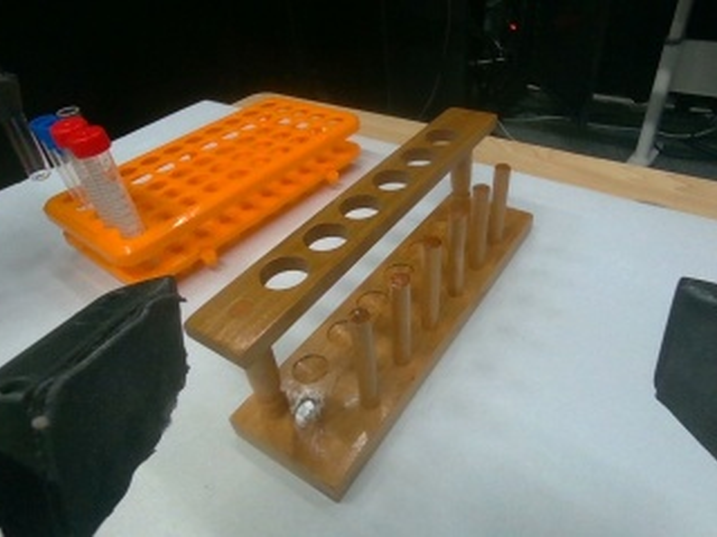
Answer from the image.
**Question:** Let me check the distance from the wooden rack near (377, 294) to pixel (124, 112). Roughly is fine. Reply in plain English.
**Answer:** Somewhere around 109 cm.

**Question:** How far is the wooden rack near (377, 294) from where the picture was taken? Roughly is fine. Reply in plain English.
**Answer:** About 30 cm.

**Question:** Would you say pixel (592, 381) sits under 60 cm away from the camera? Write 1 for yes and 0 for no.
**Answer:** 1

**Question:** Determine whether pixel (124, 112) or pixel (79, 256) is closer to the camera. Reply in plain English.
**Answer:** Pixel (79, 256) is the nearer one.

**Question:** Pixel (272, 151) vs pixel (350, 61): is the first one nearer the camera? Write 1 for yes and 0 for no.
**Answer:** 1

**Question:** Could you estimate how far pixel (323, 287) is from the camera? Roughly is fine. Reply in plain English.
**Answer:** Its depth is about 21 cm.

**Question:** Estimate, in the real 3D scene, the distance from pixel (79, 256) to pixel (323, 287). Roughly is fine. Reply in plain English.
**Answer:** Somewhere around 28 cm.

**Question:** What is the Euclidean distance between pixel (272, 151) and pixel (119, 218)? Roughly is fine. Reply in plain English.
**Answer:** Approximately 14 cm.

